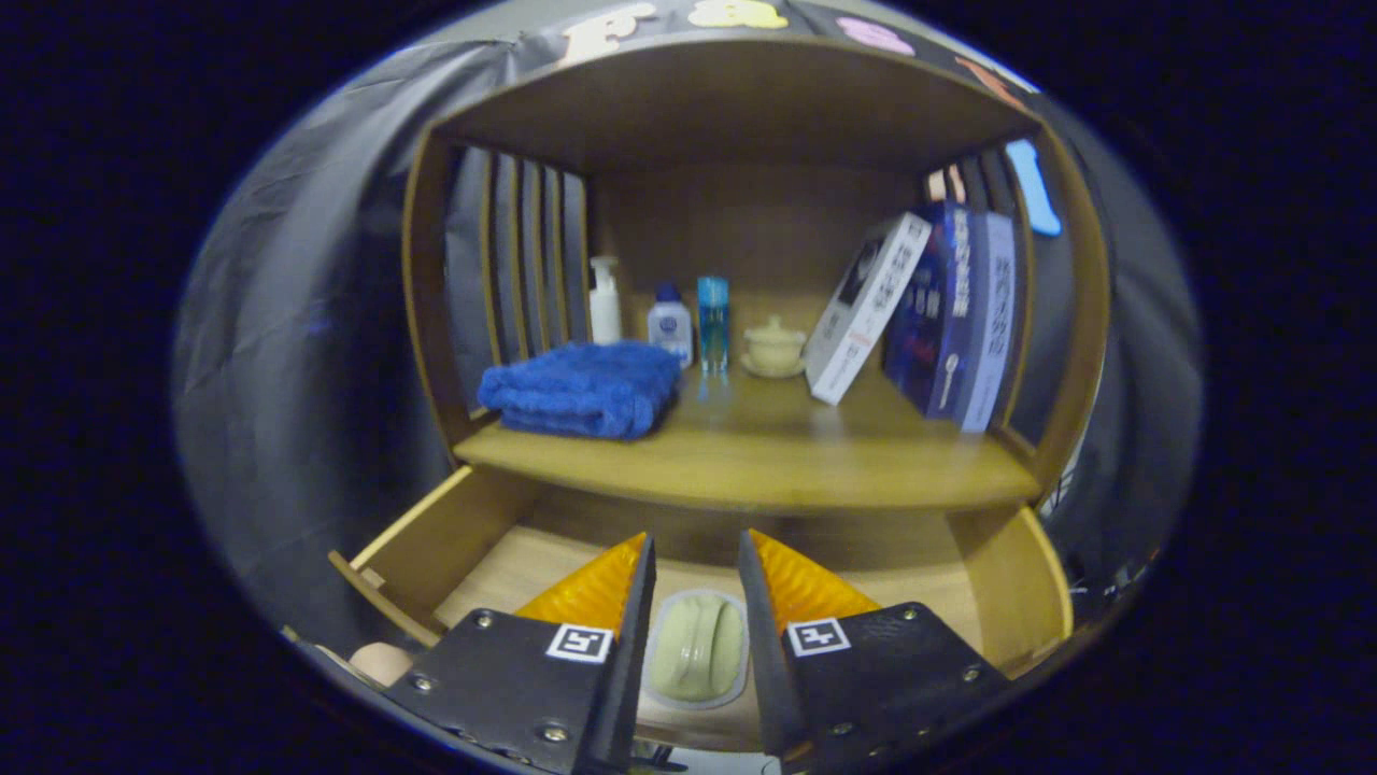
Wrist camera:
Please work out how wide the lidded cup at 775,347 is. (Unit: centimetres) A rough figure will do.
approx. 8 cm
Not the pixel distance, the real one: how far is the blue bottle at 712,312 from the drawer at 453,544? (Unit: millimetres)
approx. 419 mm
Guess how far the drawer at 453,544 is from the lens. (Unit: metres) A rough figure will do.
approx. 0.25 m
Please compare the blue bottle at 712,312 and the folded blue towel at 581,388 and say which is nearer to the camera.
the folded blue towel
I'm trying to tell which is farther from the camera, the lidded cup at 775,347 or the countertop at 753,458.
the lidded cup
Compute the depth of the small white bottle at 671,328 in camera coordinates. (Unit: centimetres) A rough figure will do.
approx. 46 cm
